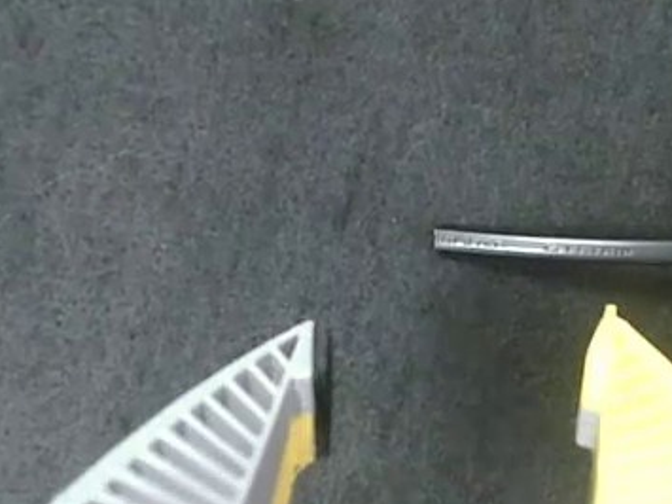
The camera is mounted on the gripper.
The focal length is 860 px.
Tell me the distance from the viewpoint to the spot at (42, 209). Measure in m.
0.173 m

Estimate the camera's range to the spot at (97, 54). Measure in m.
0.172 m

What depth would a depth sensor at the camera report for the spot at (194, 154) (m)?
0.171 m

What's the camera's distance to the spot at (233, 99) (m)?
0.171 m

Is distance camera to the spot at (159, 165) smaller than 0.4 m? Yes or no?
yes

